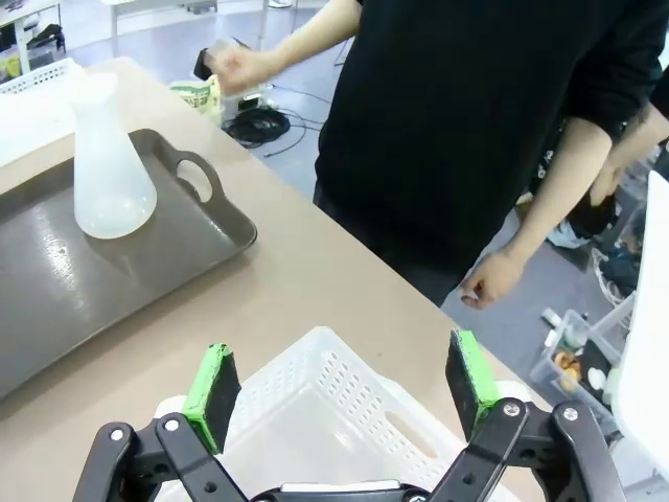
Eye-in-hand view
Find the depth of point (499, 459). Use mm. Depth: 75 mm.
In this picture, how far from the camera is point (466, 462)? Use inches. About 3.0 in.
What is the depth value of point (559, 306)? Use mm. I'd say 1597 mm.
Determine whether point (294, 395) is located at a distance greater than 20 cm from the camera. yes
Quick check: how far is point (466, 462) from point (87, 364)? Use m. Estimated: 0.340 m.
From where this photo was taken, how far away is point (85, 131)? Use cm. Estimated at 28.7 cm.
